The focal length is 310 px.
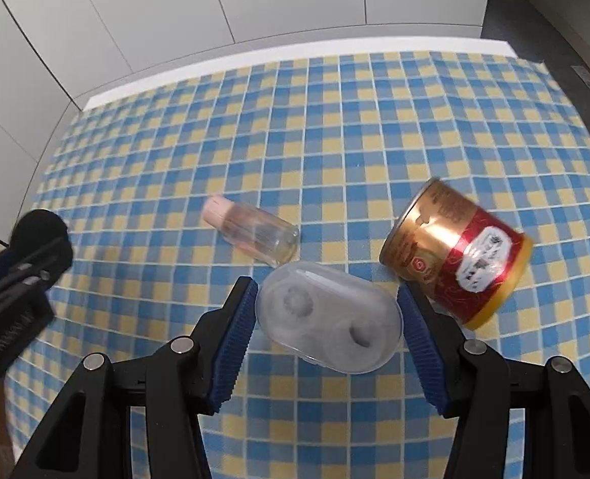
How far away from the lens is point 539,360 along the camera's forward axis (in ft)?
0.448

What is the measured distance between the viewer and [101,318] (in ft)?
0.688

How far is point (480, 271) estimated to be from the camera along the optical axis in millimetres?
123

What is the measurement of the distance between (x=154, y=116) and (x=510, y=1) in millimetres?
1766

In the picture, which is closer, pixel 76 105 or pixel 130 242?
pixel 130 242

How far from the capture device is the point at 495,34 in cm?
85.5

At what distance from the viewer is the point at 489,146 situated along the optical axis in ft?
0.647

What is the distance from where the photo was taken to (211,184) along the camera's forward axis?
0.234m

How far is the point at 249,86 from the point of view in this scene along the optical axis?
0.272m

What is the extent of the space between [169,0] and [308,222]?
1030 millimetres

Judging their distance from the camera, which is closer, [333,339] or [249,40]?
[333,339]

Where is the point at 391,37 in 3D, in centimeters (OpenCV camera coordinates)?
(9.8, -21.0, 26.7)

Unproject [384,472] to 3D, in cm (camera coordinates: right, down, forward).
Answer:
(4.6, 13.4, 13.6)

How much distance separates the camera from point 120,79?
1.044 m

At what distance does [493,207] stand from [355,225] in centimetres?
9.7

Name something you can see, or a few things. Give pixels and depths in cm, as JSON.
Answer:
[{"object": "gold-and-red tin can", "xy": [456, 248], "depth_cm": 13.0}, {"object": "pink cap", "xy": [215, 211], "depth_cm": 20.0}]

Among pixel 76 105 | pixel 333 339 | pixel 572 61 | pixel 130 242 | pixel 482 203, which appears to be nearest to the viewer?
pixel 333 339
